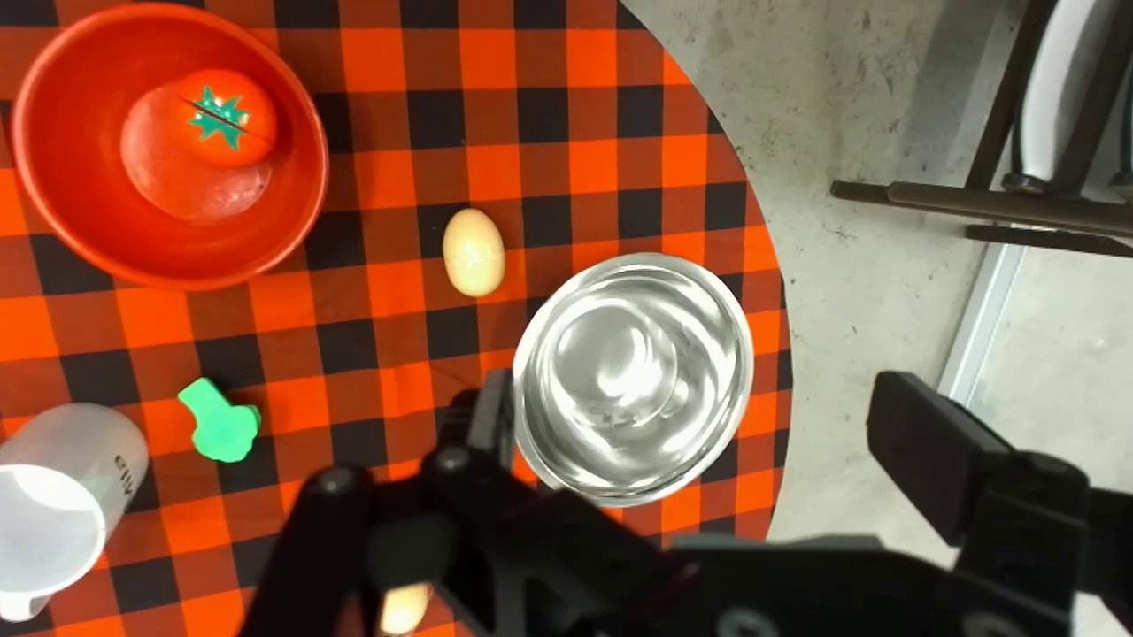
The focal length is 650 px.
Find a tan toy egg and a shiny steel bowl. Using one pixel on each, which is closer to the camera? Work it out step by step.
Tan toy egg: pixel (474, 241), depth: about 46.5 cm
Shiny steel bowl: pixel (635, 361), depth: about 56.5 cm
Depths: 46.5 < 56.5
Closer to the camera: tan toy egg
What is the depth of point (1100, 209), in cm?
88.4
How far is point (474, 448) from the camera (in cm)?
12.0
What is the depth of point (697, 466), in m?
0.540
